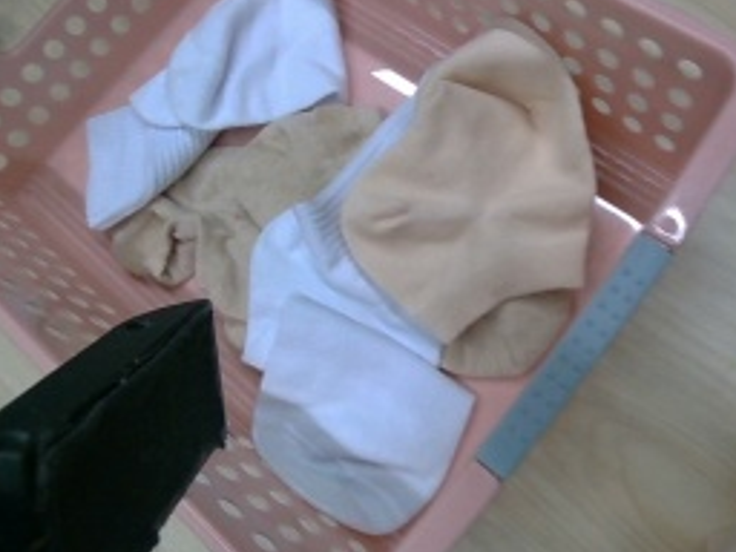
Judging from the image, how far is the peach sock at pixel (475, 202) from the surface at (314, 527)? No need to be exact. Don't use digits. Thirteen centimetres.
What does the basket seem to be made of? It seems to be made of plastic.
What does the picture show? White, tan and peach socks lie in a pink basket with holes in its sides, with a black gripper part at the lower left.
